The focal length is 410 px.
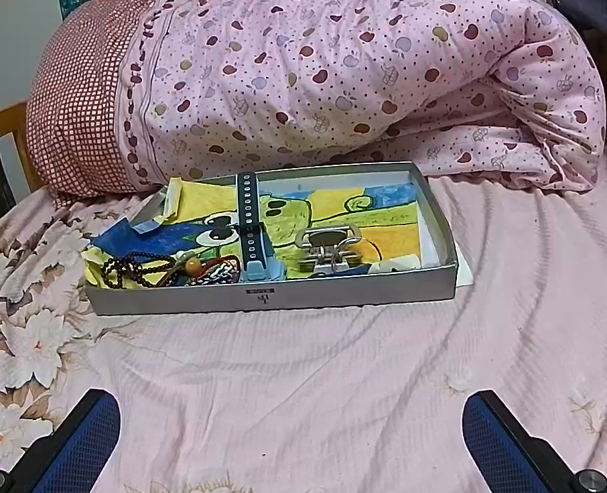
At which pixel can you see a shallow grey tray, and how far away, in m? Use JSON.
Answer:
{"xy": [272, 297], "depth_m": 0.337}

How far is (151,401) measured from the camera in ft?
0.866

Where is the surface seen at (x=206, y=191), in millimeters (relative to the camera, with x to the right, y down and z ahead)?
(-131, -76, 549)

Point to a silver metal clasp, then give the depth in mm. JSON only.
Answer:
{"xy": [329, 252], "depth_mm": 365}

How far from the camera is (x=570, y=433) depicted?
0.607 ft

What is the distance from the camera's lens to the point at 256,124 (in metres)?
0.512

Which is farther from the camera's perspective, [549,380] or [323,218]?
[323,218]

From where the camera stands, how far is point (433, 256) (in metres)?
0.386

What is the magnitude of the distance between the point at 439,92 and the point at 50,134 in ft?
1.940

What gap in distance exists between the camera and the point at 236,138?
0.528 meters

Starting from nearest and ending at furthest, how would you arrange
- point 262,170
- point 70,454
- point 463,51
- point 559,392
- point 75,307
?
1. point 70,454
2. point 559,392
3. point 75,307
4. point 463,51
5. point 262,170

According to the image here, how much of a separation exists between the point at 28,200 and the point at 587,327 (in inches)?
31.95

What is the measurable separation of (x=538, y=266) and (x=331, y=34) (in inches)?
14.89

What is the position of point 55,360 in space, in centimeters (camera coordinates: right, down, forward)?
(-22.0, 9.8, 30.8)

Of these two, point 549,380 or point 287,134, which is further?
point 287,134

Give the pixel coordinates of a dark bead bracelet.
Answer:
(135, 270)

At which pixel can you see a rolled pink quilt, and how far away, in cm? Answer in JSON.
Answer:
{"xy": [332, 78], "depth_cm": 46.8}

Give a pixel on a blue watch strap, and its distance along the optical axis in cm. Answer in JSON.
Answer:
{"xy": [250, 225], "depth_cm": 33.5}

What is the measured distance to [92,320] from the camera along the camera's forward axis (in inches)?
14.12

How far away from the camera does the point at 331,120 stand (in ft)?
1.626

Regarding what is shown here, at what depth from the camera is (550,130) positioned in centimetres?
43.9

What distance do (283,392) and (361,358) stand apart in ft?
0.196
